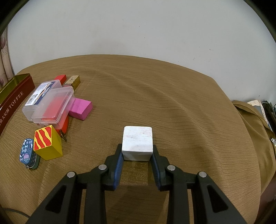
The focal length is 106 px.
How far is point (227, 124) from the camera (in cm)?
17.2
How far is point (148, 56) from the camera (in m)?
0.372
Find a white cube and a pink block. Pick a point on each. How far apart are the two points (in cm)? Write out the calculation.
White cube: at (137, 143), depth: about 10.2 cm
Pink block: at (81, 109), depth: about 14.3 cm
Offset in the image plane: about 9.2 cm
Depth offset = 14.3 - 10.2 = 4.1 cm
Straight-line distance = sqrt(offset in the image plane^2 + depth offset^2) = sqrt(9.2^2 + 4.1^2) = 10.1 cm
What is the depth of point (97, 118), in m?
0.157
